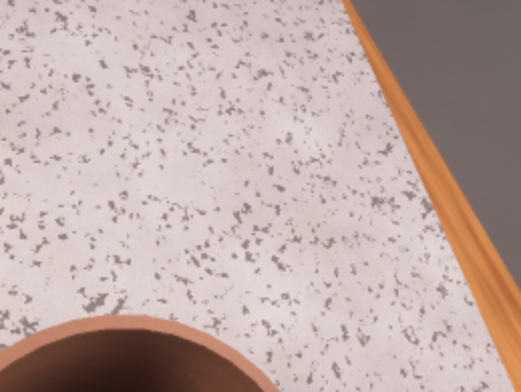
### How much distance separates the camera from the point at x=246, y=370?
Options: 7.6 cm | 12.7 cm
12.7 cm

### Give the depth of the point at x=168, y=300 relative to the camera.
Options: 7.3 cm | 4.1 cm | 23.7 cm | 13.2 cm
23.7 cm

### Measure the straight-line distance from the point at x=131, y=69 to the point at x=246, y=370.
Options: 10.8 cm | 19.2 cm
19.2 cm

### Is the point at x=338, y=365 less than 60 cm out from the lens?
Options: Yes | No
Yes

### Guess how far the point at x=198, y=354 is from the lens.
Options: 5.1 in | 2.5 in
5.1 in

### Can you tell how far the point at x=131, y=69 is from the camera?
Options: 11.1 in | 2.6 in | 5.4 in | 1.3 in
11.1 in

